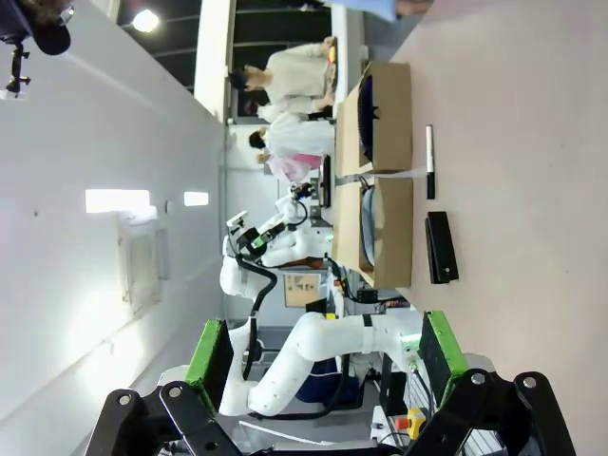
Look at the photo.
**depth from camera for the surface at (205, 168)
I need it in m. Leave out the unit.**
5.141

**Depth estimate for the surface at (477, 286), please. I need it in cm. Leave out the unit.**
44.0

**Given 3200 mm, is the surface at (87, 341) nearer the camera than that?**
Yes

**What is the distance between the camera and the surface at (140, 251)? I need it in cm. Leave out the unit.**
303.6

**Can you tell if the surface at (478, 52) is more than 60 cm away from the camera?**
No

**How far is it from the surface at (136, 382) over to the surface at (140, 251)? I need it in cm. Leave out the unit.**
124.6

